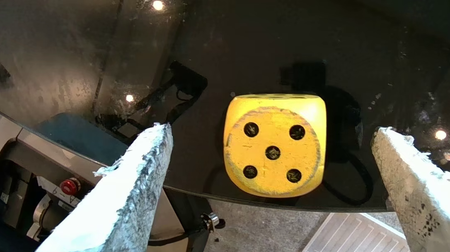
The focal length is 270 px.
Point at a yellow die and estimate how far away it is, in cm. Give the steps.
Pixel: (275, 124)
Edge pixels: (223, 146), (325, 146)
Size in pixels = 325 - 223 = 102 px
Real size ≈ 5.3 cm
Distance from the camera = focal length * real size / size in pixels = 270 * 5.3 / 102 = 14.0 cm
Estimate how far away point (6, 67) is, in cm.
21.6
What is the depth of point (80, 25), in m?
0.196
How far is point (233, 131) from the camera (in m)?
0.140
